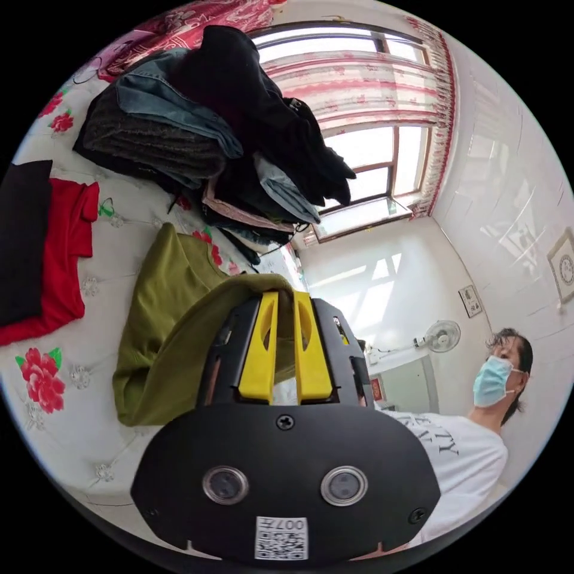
Looking through the camera, the surface at (320,192) is about 0.5 meters away.
Comparing the surface at (361,283) with the surface at (156,305), the nearer to the camera is the surface at (156,305).
The photo places the surface at (392,295) at a depth of 2.1 meters.
Looking at the surface at (384,237) and the surface at (405,211), the one further back is the surface at (384,237).
The range from the camera to the surface at (390,263) is 2.3 meters.
